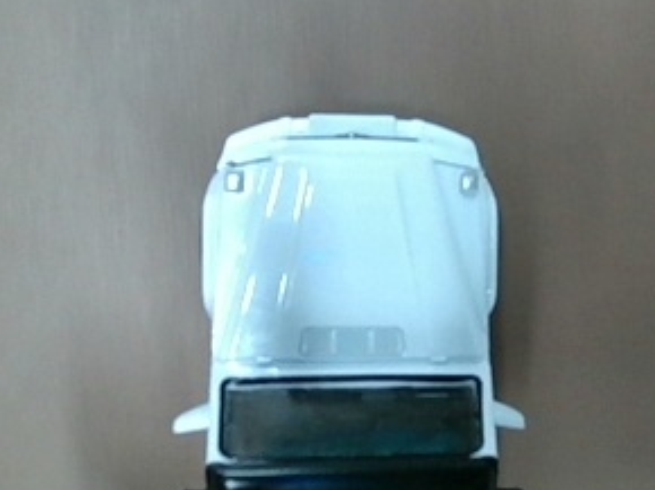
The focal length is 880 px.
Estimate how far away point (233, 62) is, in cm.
16.6
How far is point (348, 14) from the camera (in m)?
0.167
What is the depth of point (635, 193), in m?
0.173
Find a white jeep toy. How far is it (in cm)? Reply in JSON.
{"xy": [348, 308], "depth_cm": 13.7}
